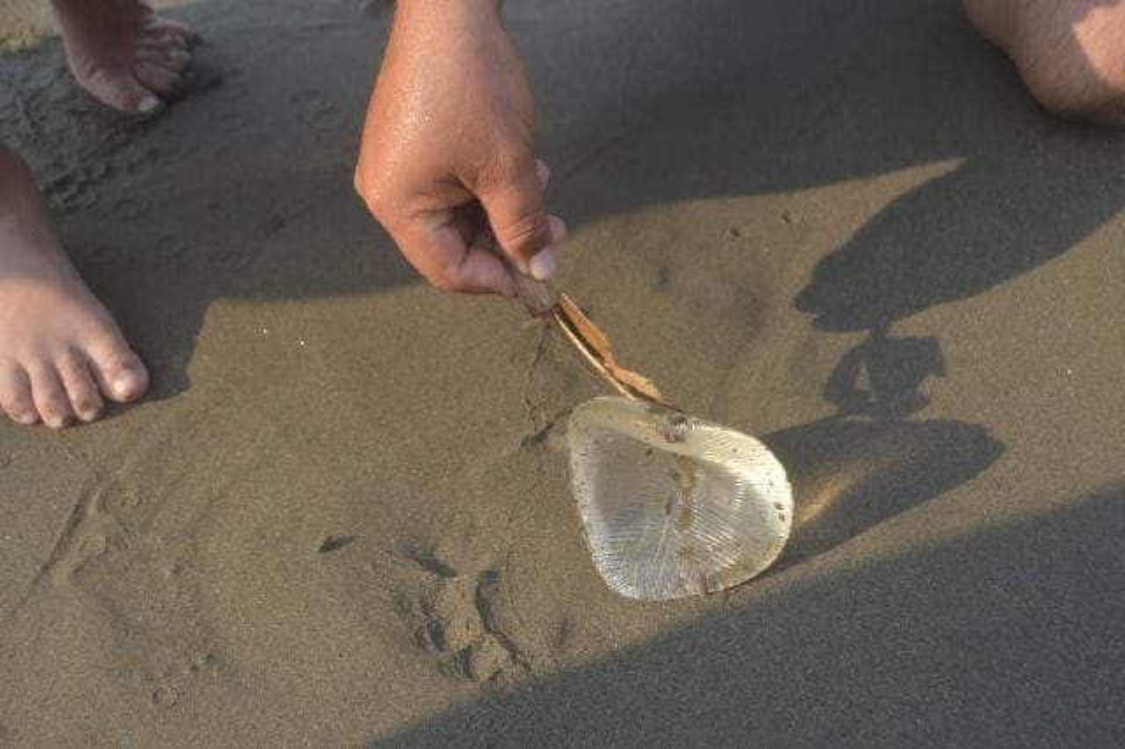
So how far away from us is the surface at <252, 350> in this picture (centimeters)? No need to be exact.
The surface at <252, 350> sits about 98 cm away.
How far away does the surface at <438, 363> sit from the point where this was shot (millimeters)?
Its depth is about 962 mm.
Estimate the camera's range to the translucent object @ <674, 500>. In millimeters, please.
Somewhere near 862 mm.
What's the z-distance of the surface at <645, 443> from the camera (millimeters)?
Around 871 mm.
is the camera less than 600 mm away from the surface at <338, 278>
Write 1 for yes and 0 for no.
0
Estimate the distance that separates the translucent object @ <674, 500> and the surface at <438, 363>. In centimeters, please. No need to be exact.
~19 cm
